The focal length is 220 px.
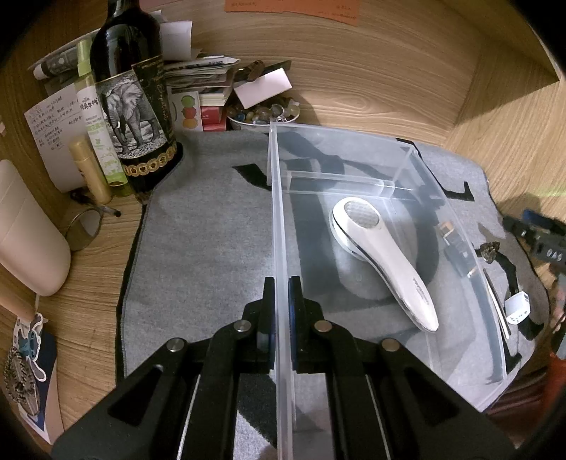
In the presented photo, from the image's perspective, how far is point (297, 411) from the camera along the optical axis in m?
0.113

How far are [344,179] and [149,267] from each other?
0.733ft

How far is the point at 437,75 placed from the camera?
0.275 metres

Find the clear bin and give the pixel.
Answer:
(279,219)

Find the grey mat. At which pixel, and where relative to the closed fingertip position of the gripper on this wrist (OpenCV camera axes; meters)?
(198, 247), offset (-0.076, -0.017, 0.057)

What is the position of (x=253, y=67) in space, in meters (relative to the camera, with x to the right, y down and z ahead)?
(-0.039, -0.212, 0.227)

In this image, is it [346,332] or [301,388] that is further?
[301,388]

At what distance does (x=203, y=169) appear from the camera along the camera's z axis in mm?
242

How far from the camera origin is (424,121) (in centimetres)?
37.1

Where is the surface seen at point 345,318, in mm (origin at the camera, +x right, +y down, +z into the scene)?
(51, 73, 160)

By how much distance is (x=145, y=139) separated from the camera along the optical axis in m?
0.159

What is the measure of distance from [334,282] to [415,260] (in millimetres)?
101

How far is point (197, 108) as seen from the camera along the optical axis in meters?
0.217

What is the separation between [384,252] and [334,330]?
0.381 feet

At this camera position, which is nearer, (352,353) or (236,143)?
(352,353)

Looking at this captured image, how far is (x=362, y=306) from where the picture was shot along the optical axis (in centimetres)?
16.7

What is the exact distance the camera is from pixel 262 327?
0.252ft

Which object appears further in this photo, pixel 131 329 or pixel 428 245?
pixel 428 245

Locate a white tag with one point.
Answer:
(518, 306)

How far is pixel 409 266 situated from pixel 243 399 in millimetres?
168
